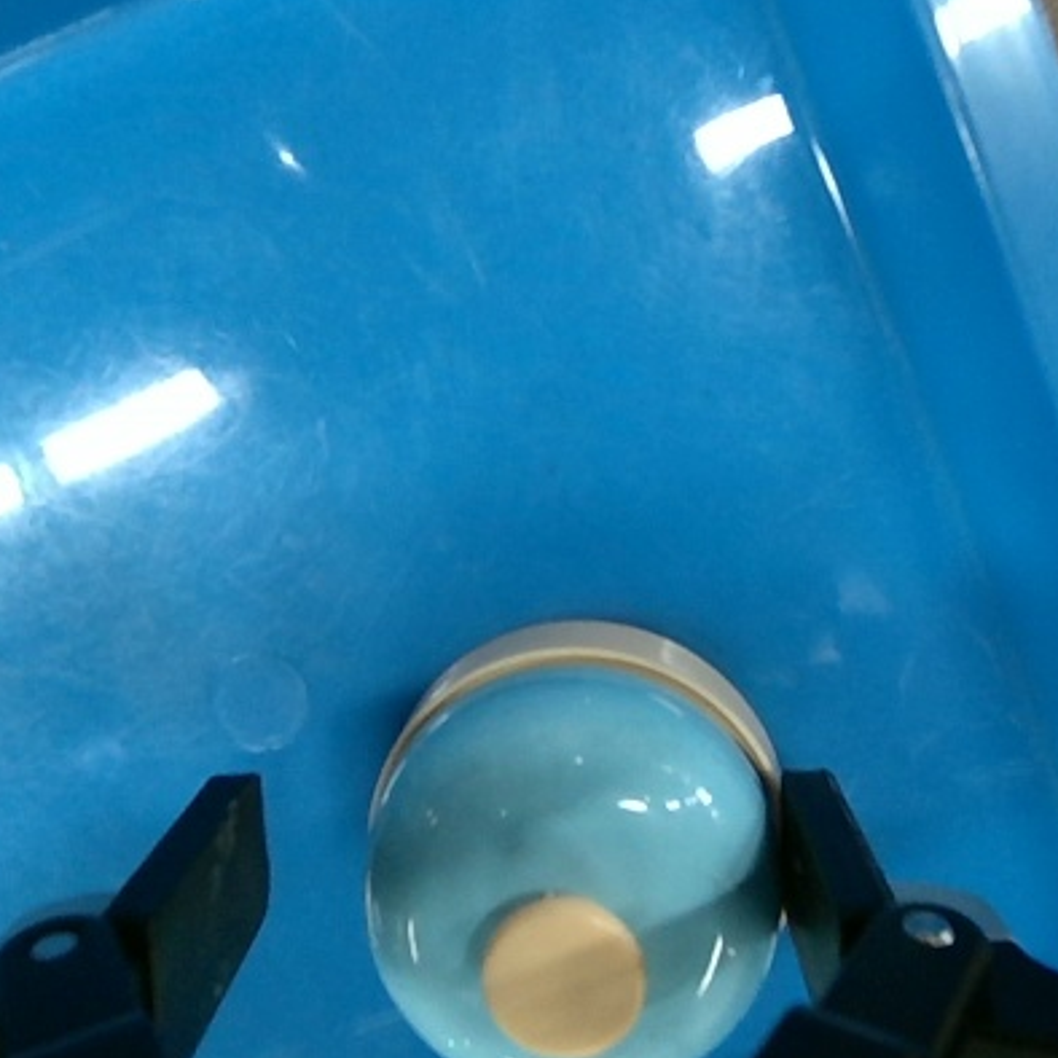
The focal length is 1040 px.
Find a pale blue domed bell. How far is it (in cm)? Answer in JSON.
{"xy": [567, 836], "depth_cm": 13.3}
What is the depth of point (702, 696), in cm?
14.9
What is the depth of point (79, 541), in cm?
16.7
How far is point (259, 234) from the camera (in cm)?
16.0
